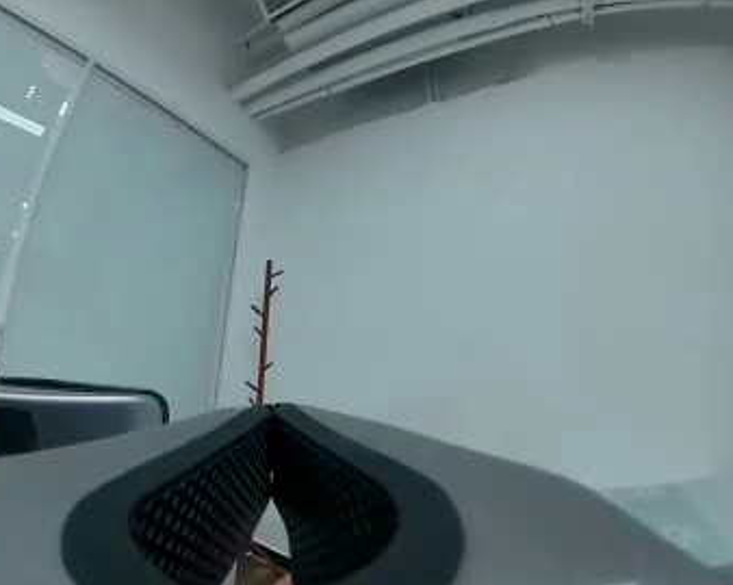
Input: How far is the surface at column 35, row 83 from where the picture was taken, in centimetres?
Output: 72.5
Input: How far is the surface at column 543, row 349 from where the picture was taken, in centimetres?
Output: 141.8
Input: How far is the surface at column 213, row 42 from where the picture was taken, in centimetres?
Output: 160.7
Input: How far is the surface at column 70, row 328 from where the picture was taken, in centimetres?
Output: 99.3
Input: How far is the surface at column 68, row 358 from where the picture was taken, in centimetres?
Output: 98.7
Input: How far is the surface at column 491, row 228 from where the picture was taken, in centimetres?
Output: 158.9
